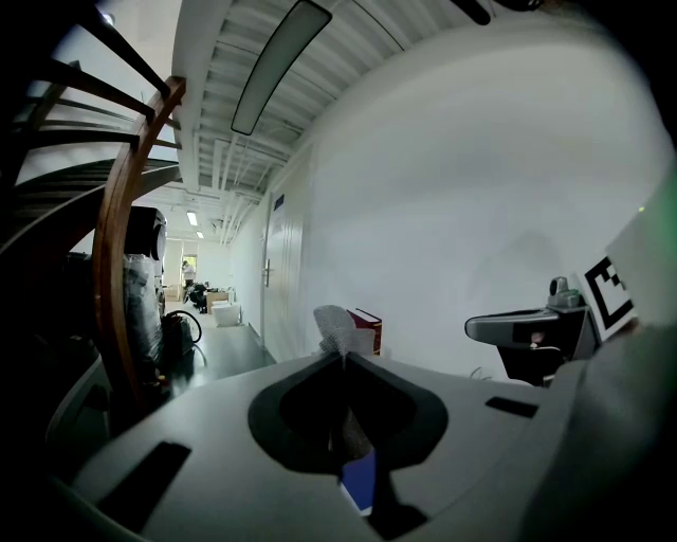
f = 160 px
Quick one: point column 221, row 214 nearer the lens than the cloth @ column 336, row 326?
No.

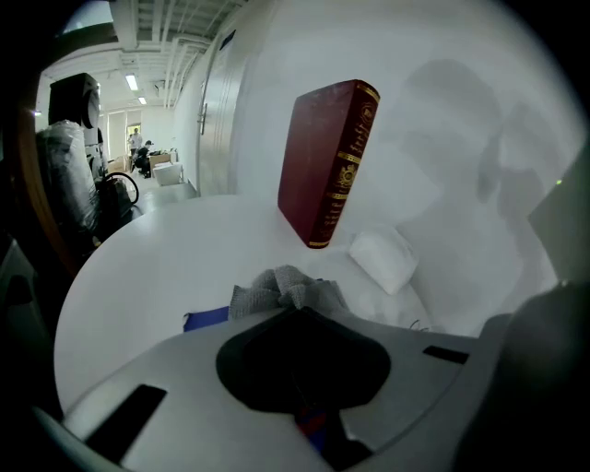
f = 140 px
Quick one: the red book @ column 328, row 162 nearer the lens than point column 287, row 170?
Yes.

